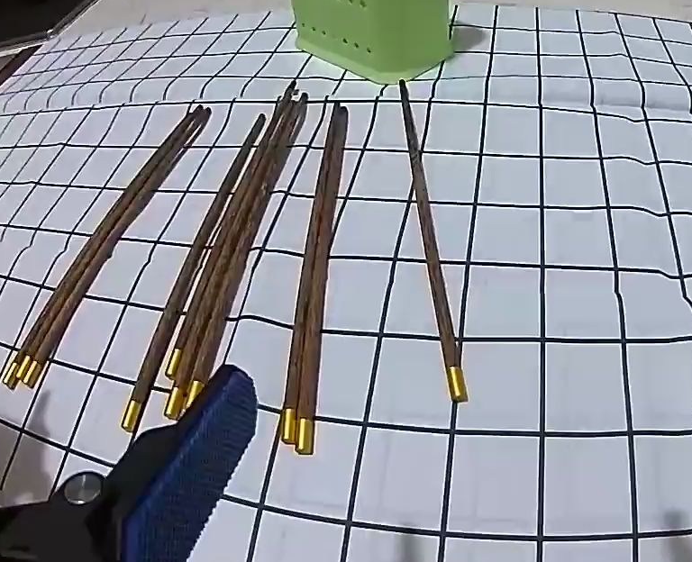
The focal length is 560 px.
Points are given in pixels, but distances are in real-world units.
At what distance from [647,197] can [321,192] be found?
0.662 feet

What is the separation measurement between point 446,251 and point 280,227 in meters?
0.10

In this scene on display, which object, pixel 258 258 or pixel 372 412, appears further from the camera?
pixel 258 258

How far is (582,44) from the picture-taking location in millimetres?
414

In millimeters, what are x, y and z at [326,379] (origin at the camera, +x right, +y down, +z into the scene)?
(-10, 48, 267)

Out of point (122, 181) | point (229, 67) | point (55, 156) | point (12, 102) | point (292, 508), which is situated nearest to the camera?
point (292, 508)

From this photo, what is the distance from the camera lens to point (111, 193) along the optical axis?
390 millimetres

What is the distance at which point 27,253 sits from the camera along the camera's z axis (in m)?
0.36

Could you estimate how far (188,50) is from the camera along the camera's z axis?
51.0 centimetres

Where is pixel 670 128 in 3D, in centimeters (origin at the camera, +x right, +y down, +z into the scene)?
(22.5, -10.6, 32.9)

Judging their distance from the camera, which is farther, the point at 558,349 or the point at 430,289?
the point at 430,289

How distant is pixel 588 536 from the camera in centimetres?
19.6

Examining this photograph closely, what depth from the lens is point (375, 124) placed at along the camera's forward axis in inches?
15.10

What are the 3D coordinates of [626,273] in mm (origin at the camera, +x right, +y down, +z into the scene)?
(147, -2, 266)

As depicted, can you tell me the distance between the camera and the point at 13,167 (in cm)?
44.3

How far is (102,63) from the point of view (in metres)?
0.53

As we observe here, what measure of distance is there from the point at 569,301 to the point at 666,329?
0.05 metres

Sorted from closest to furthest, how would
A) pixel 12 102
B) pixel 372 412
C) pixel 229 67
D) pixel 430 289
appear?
pixel 372 412 < pixel 430 289 < pixel 229 67 < pixel 12 102

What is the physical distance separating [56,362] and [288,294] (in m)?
0.15

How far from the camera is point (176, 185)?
38.1cm

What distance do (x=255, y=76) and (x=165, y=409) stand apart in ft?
0.98

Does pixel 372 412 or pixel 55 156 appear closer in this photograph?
pixel 372 412

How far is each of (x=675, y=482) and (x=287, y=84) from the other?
1.280ft
